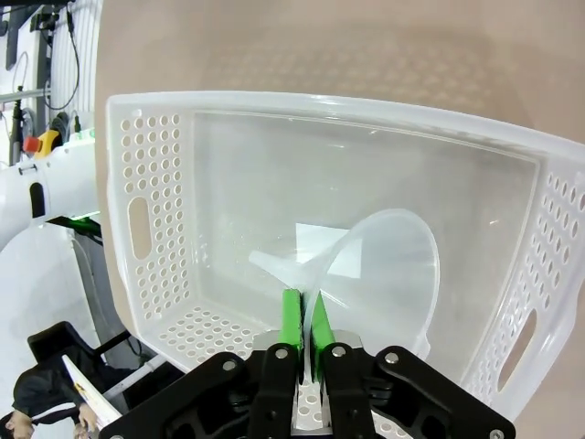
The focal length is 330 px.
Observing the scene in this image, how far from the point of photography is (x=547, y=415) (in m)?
0.18

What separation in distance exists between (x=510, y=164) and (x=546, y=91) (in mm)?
49

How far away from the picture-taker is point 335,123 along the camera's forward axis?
0.675 ft

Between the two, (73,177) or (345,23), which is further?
(73,177)

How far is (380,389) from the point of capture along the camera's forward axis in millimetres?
97

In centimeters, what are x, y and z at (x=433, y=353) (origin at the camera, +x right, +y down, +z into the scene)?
(10.2, 9.5, 22.0)

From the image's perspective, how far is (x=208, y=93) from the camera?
15.7 centimetres

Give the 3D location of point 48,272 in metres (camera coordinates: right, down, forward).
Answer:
(-1.877, 0.352, 2.006)

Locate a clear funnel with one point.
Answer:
(383,264)

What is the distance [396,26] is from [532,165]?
114 millimetres

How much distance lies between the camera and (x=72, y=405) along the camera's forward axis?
139.5 centimetres

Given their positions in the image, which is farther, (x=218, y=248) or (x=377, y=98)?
(x=218, y=248)

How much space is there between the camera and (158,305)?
0.923 ft

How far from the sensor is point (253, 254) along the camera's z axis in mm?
273

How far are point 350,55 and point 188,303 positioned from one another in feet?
0.87

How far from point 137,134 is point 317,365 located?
8.08 inches

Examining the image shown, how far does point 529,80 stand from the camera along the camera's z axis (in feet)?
0.46

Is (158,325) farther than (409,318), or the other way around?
(158,325)
